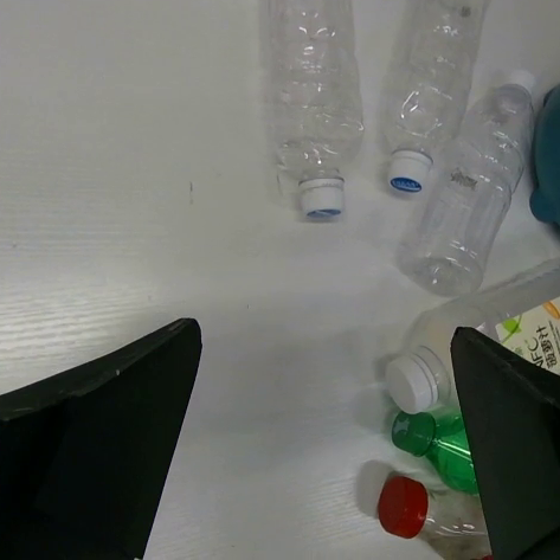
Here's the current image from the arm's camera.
Q: Which lateral direction should the end effector move to line up with the red cap @ (404, 507)?
A: right
Q: Is the straight-line separation between the green cap @ (419, 433) and the gripper's fingertips at most 15 centimetres? Return a boolean.
A: false
Q: Seen from the wrist camera, is moving the labelled bottle toward the green cap @ (419, 433) a move to the right or to the left?
A: left
Q: As seen in the frame, should the labelled bottle be carried up or down to reach the red cap @ (404, 507)?
A: down
